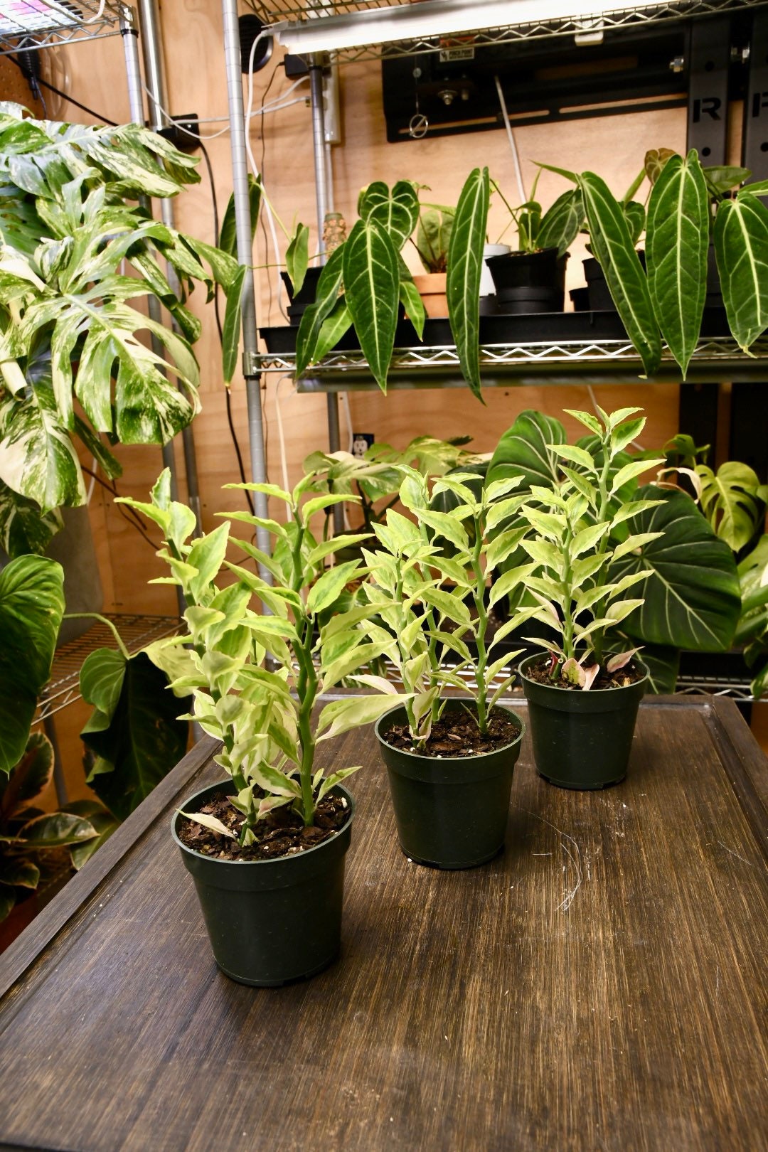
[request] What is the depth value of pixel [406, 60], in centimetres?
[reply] ~152cm
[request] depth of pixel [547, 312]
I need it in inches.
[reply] ~49in
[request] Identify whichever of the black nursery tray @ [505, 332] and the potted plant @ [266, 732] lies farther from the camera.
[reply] The black nursery tray
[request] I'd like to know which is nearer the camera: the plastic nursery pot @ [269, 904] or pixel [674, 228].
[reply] The plastic nursery pot @ [269, 904]
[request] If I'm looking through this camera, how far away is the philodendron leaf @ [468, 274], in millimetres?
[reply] ~1177mm
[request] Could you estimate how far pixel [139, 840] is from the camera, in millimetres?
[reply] ~792mm
